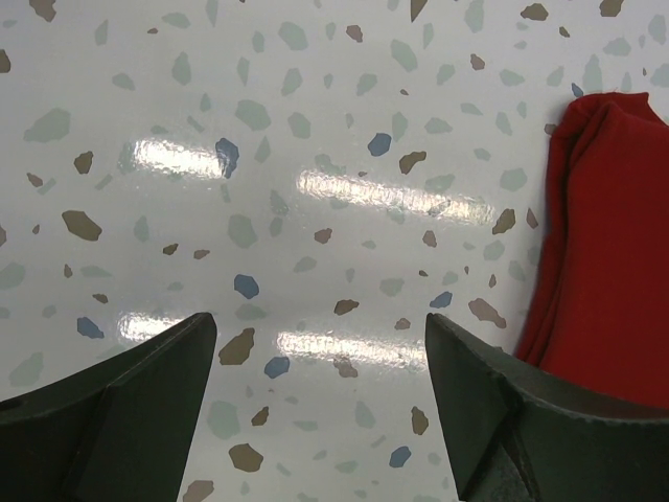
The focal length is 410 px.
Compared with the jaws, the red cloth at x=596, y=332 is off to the right.
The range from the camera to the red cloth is 260 millimeters.
